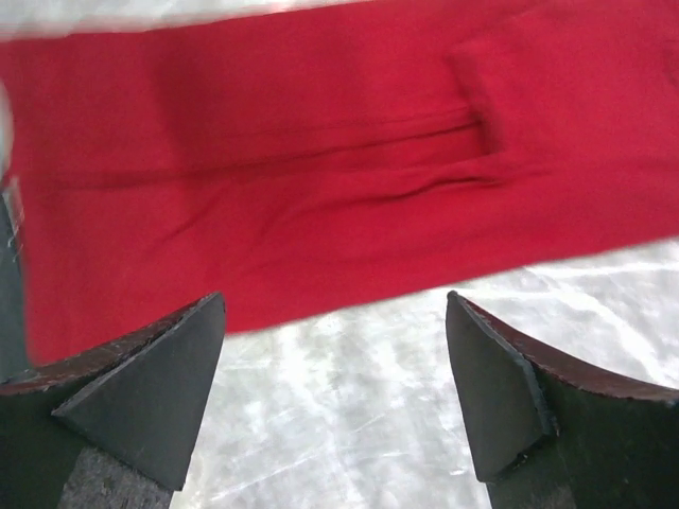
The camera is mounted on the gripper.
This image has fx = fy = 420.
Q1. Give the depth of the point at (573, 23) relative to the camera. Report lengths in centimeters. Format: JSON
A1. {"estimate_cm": 36.4}

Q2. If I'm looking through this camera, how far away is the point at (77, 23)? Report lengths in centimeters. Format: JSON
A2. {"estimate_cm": 32.1}

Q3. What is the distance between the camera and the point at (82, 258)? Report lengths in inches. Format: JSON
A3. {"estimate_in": 12.4}

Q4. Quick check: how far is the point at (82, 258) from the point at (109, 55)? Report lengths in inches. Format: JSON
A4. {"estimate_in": 6.2}

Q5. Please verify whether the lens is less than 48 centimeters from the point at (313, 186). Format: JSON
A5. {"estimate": true}

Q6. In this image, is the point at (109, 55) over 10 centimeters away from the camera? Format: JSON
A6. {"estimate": true}

